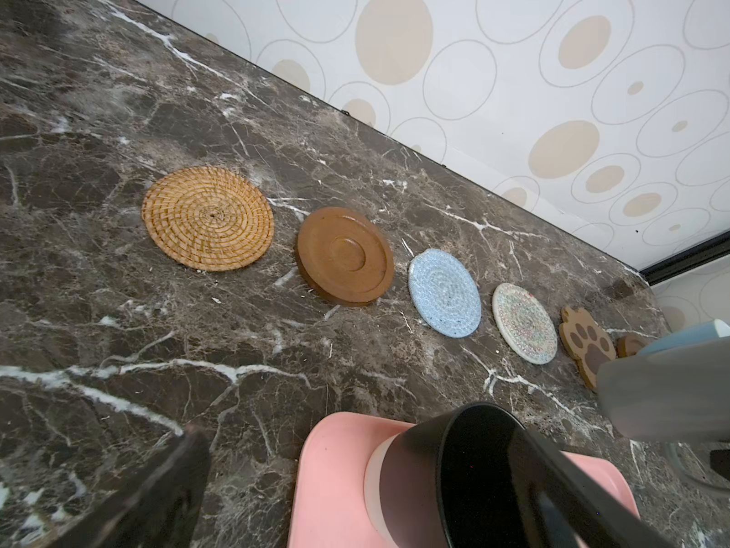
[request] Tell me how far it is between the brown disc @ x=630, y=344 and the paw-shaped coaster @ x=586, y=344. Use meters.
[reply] About 0.120 m apart.
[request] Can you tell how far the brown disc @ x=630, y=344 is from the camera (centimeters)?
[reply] It's 50.8 cm away.
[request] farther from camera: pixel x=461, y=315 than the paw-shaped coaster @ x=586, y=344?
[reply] No
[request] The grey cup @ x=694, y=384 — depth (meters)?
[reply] Close to 0.269 m.
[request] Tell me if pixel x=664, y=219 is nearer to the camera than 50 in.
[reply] Yes
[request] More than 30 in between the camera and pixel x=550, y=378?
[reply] No
